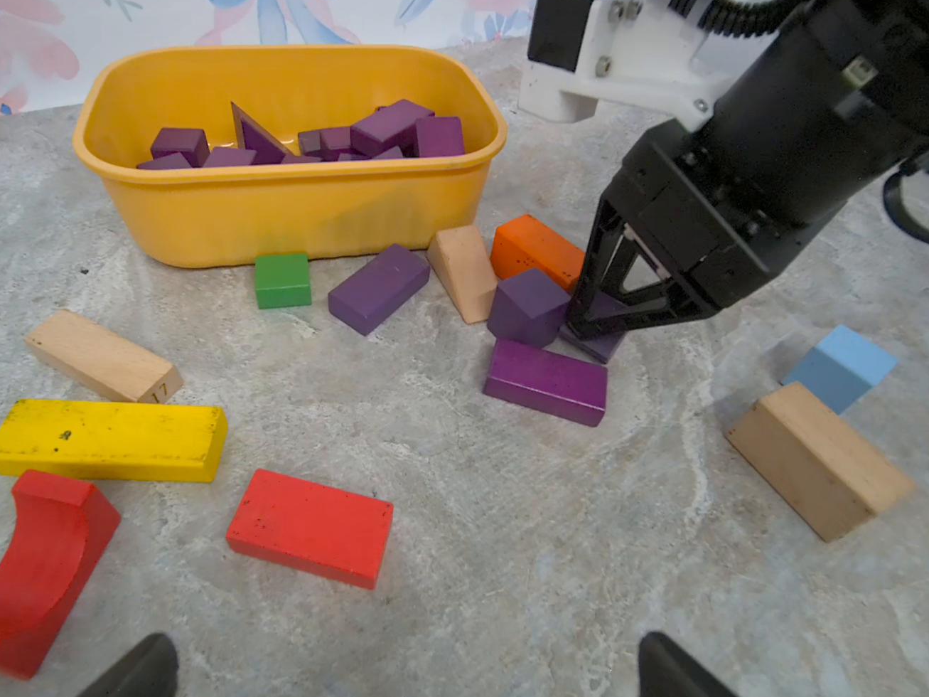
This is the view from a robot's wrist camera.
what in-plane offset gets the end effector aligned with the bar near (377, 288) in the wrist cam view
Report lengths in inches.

You'd go 0.7 inches to the left and 0.3 inches up.

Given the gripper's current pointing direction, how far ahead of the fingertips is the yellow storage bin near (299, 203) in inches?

Approx. 8.4 inches.

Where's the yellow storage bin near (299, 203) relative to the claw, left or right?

The answer is left.

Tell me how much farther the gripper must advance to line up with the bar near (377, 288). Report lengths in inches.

That'd be 8.0 inches.

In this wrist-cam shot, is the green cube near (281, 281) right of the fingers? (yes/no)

No

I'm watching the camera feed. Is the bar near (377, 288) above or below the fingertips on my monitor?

The bar near (377, 288) appears above the fingertips in the photo.

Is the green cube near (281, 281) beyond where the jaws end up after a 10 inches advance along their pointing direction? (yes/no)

No

